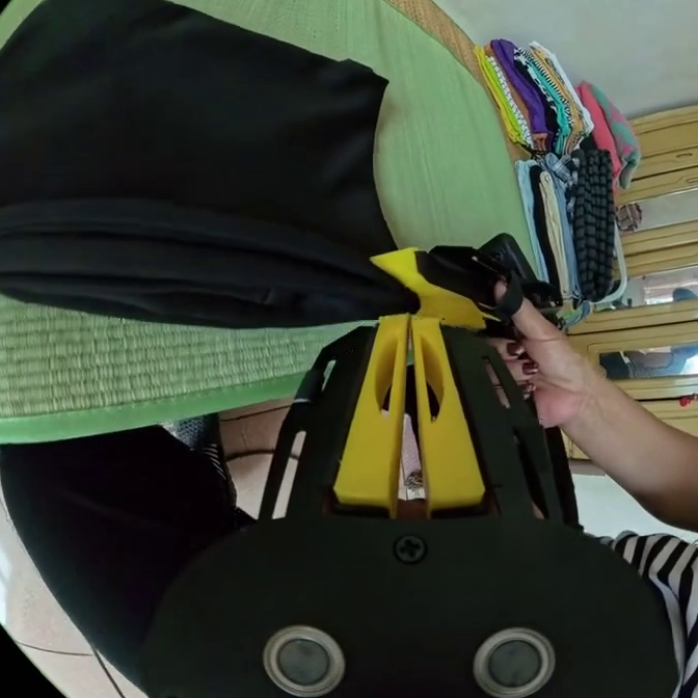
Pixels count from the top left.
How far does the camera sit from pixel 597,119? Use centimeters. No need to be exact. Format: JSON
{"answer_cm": 66}
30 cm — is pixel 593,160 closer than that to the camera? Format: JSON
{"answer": false}
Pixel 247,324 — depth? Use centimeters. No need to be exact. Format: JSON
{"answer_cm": 22}
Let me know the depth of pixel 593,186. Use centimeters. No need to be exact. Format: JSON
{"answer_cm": 49}
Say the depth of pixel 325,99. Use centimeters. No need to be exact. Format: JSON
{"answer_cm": 24}
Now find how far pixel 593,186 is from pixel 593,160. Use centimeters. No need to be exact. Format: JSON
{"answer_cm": 7}
